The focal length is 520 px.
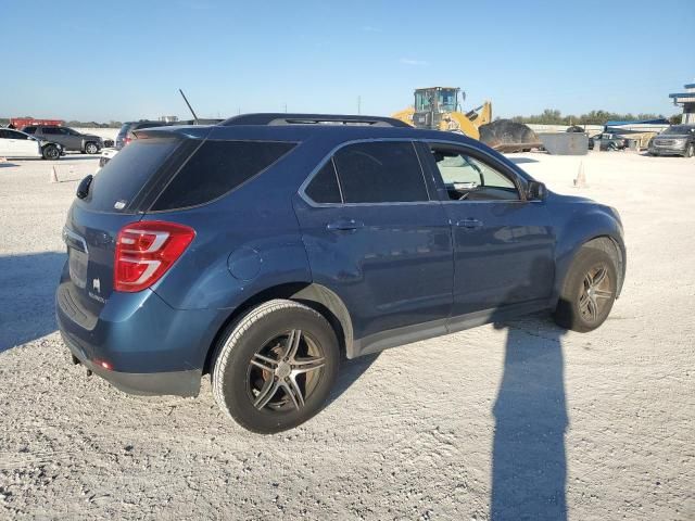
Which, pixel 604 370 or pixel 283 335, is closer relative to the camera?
pixel 283 335

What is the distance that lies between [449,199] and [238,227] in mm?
1622

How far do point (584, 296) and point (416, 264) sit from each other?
2027mm

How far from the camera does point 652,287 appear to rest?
6039mm

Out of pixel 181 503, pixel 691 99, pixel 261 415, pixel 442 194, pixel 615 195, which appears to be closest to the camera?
pixel 181 503

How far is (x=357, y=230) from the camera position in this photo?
321 centimetres

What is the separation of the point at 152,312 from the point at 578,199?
377cm

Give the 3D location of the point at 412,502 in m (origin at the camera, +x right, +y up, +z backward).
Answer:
(0.32, -1.19, -2.55)

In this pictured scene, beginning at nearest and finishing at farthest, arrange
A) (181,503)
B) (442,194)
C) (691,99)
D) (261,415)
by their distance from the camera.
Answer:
(181,503) < (261,415) < (442,194) < (691,99)

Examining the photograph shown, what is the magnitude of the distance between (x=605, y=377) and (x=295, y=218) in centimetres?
260

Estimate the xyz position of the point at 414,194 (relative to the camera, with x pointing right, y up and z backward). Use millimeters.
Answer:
(459, 451, -3559)

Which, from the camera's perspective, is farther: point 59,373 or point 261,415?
point 59,373

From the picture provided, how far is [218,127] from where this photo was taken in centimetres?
310

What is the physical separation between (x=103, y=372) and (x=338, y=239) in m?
1.51

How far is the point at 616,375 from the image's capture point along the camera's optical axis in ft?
12.7

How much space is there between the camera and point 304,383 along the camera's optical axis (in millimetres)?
3244

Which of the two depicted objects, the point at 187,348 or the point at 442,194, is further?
the point at 442,194

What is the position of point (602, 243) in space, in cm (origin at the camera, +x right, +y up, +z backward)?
(233, 15, -474)

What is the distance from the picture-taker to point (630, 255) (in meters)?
7.57

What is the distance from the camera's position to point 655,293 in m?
5.80

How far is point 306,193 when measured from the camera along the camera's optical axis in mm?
3123

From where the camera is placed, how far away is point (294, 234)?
9.83 feet

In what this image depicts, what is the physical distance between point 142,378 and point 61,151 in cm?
2945
